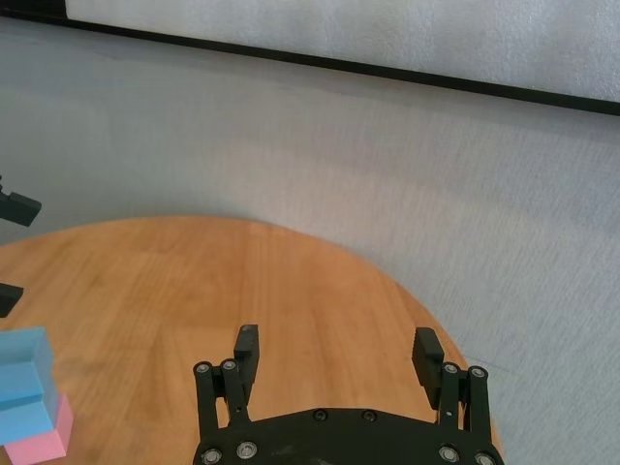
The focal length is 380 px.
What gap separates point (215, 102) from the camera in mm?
555

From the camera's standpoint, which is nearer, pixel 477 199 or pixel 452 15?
pixel 452 15

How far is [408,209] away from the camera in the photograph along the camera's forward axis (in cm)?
50.2

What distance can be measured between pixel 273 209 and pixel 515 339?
387 mm

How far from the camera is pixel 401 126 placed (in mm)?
461

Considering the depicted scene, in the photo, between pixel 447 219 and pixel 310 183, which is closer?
pixel 447 219

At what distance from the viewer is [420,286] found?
539 millimetres

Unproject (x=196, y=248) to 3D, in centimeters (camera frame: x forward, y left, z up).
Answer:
(51.7, 15.4, -1.9)

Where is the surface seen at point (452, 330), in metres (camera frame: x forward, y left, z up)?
(0.546, -0.205, -0.138)

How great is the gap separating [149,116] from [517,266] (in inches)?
23.03

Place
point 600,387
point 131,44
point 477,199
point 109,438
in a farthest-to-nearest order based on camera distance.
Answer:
point 131,44 → point 600,387 → point 477,199 → point 109,438

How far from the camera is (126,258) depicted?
1.575ft

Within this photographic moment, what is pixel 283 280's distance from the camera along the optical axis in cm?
47.5

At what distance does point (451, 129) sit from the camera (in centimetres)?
44.0

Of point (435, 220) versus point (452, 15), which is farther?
point (435, 220)

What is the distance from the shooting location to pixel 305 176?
1.788ft

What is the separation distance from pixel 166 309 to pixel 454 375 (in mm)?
339

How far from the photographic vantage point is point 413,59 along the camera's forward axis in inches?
16.09

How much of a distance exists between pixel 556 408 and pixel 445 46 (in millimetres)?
500

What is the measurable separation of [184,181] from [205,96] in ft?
0.50

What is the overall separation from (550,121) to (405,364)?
0.29 metres

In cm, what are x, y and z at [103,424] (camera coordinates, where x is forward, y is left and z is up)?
(28.8, 15.8, -14.5)

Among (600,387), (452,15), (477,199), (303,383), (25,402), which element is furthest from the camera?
(600,387)
